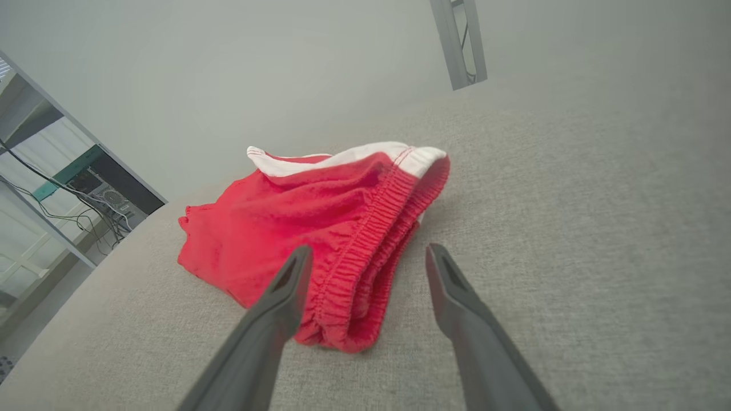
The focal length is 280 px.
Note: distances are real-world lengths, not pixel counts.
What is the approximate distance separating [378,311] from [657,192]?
0.148 m

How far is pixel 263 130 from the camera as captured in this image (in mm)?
740

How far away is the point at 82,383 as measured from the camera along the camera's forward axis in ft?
0.793

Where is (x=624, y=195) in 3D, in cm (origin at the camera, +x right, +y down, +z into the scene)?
(13.0, -1.6, 13.7)

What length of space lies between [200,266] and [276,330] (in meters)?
0.199

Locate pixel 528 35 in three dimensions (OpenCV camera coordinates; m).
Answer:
(0.310, -0.366, 0.519)

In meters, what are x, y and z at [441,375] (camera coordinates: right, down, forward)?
(0.033, 0.064, 0.121)

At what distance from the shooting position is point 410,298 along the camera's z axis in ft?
0.490

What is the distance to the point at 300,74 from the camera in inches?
24.72

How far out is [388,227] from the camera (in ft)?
0.458

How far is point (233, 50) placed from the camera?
608 millimetres

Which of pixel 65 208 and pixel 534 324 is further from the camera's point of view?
pixel 65 208

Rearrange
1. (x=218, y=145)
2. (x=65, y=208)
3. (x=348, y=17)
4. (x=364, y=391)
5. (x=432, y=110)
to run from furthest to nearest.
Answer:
1. (x=65, y=208)
2. (x=218, y=145)
3. (x=348, y=17)
4. (x=432, y=110)
5. (x=364, y=391)

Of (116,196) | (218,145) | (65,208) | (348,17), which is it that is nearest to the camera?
(348,17)

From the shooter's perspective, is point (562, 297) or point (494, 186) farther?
point (494, 186)

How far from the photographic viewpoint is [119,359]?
0.773 ft

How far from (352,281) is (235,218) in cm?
14.3

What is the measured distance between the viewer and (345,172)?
0.173 meters

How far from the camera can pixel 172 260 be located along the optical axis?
0.315m

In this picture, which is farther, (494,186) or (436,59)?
(436,59)

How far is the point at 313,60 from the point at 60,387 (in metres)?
0.651

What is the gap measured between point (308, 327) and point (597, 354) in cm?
11.9

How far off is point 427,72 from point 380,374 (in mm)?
621
